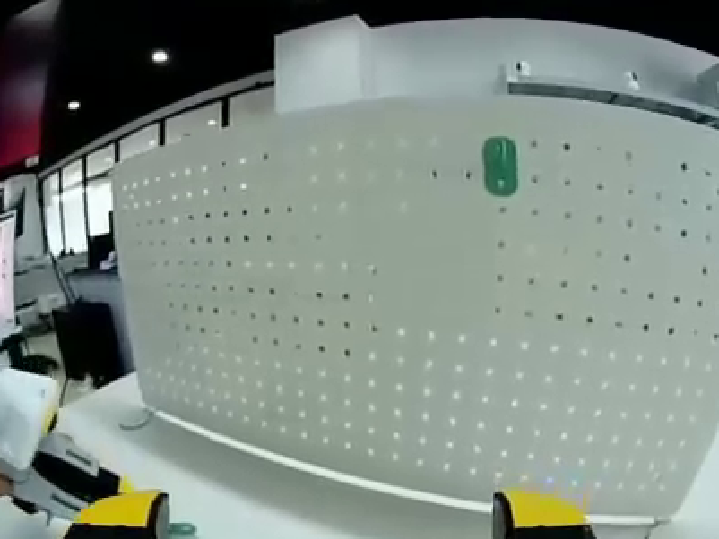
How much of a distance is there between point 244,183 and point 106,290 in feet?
7.868

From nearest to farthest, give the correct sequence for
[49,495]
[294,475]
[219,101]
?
1. [49,495]
2. [294,475]
3. [219,101]

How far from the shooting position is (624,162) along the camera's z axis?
22.5 centimetres

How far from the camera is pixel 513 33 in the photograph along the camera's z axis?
2209 mm

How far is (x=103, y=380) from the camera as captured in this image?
2056 mm

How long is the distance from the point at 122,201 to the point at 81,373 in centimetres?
242.7

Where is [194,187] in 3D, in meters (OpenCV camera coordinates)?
(-0.173, -0.093, 0.372)

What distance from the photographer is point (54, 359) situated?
239.2 cm

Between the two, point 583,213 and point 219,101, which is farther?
point 219,101

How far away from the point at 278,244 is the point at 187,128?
14.452ft

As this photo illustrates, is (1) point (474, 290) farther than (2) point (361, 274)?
No

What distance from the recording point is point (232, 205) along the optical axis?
1.172 feet

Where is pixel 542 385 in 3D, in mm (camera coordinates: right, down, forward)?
(151, 90, 274)

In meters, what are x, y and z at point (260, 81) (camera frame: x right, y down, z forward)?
(-0.976, -2.004, 3.530)

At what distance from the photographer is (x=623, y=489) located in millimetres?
250

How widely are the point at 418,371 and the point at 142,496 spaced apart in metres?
0.258

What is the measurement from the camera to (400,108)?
0.927ft

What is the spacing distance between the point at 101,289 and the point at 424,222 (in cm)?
260.2

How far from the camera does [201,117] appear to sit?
3839 millimetres

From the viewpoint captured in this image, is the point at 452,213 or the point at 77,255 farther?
the point at 77,255

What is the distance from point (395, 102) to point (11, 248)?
0.753m

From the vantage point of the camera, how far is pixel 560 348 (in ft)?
0.868

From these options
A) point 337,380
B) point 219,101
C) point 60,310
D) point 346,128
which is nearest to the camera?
point 346,128
